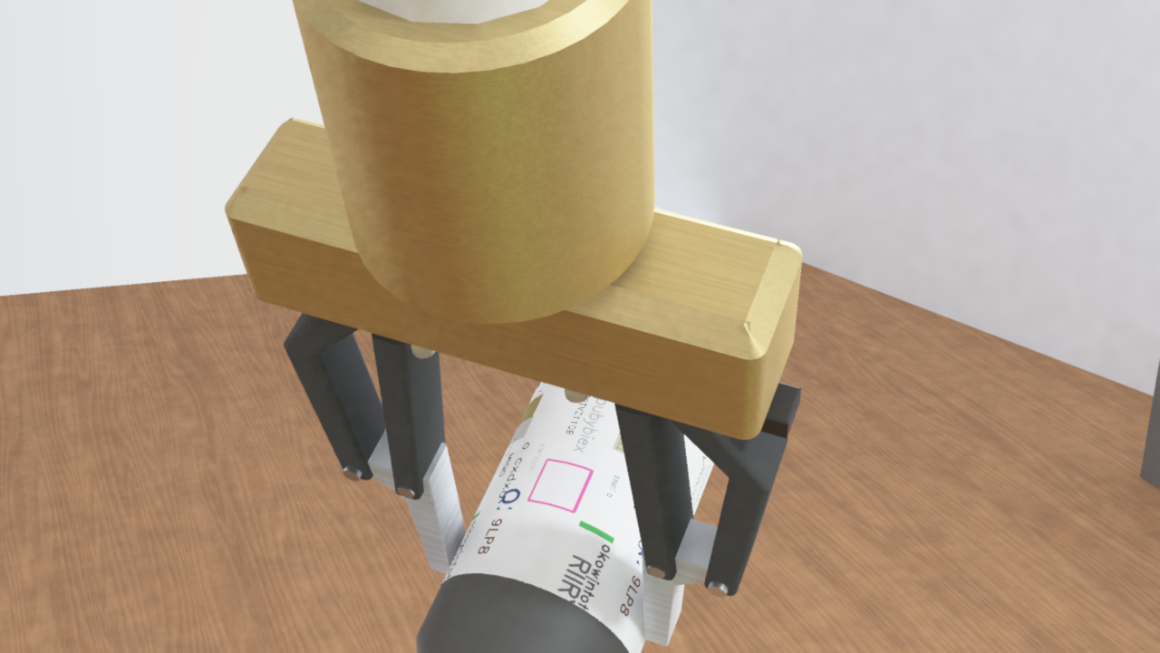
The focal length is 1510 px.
In this image, the point at (605, 343) is behind the point at (417, 186) by roughly four centimetres.
In this image, the point at (272, 263) is behind the point at (479, 201) by roughly six centimetres.
In this image, the point at (149, 398) is behind the point at (1118, 599) by roughly seventy centimetres.
Judging by eye, the point at (1005, 34) is three hundred fifty-six centimetres from the camera.
The distance separating the point at (1118, 599) and the point at (605, 343) is roughly two hundred fifty centimetres.
